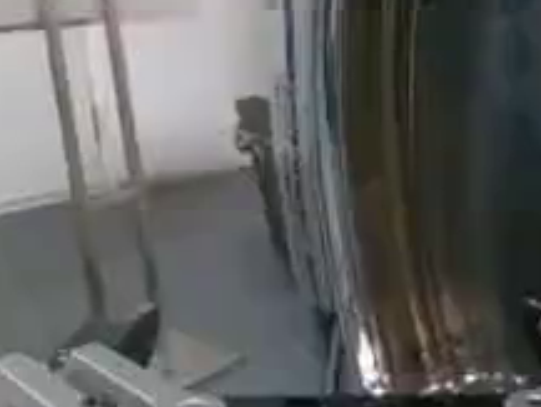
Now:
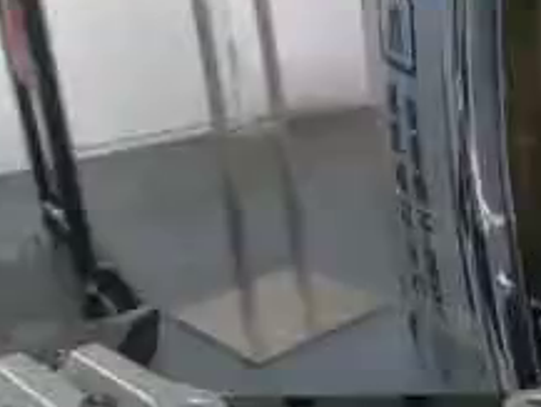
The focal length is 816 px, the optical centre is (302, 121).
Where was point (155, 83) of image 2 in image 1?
[15, 151]
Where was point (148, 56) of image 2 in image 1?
[7, 123]
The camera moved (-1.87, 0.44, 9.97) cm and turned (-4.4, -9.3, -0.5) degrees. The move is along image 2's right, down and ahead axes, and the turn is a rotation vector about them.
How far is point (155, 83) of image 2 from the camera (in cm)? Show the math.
In image 1: (15, 151)
Lens distortion: small
With the camera's turn undone = (15, 151) rotated by (4.4, 9.3, 0.5) degrees = (157, 86)
Shift in y = 86 - 83 = 3 px, too small to triangulate
Depth by eye ≈ 288.6 cm
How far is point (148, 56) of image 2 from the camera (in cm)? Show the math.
In image 1: (7, 123)
Lens distortion: small
With the camera's turn undone = (7, 123) rotated by (4.4, 9.3, 0.5) degrees = (149, 59)
Shift in y = 59 - 56 = 3 px, too small to triangulate
Depth by eye ≈ 286.4 cm
